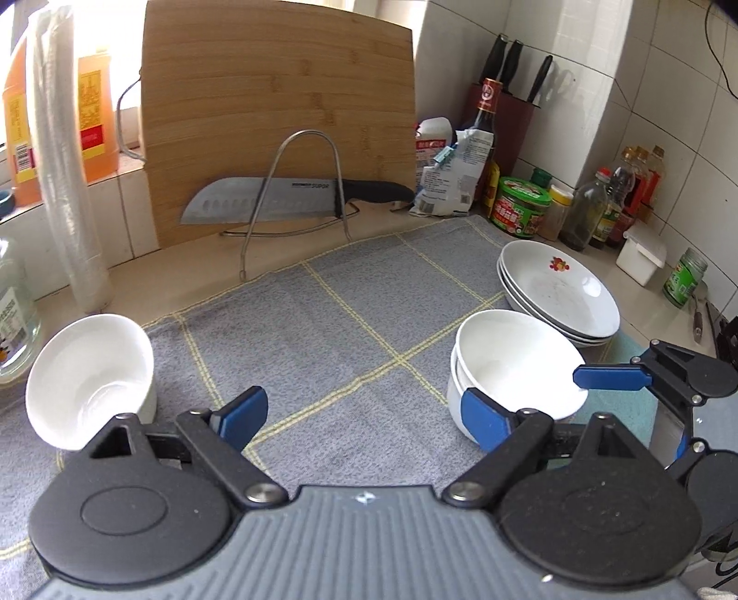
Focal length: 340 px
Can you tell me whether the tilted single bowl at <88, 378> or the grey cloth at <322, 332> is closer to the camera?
the tilted single bowl
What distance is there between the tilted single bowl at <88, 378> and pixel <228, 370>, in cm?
~12.2 cm
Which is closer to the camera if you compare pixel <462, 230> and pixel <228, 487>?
pixel <228, 487>
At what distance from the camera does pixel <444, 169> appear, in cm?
~49.4 cm
